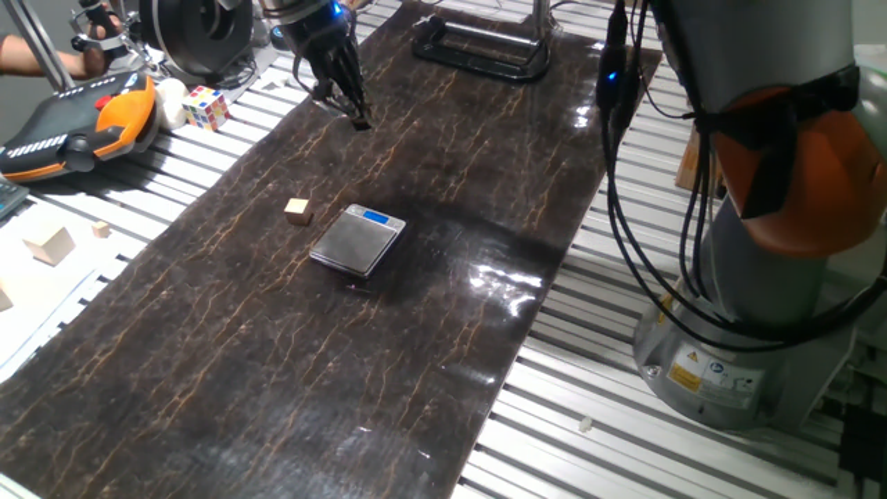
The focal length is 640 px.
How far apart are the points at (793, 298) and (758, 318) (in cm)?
3.9
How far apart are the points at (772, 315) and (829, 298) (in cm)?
6.8
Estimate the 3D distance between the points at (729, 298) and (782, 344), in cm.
7.4
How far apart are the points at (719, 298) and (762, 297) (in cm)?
4.1
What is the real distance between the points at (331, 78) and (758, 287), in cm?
53.0
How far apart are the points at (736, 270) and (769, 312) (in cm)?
5.2
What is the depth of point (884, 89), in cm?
54.0
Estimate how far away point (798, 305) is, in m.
0.653
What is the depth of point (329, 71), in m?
0.755
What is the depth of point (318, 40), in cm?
72.6
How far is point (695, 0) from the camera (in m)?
0.477
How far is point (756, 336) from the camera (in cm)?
66.5
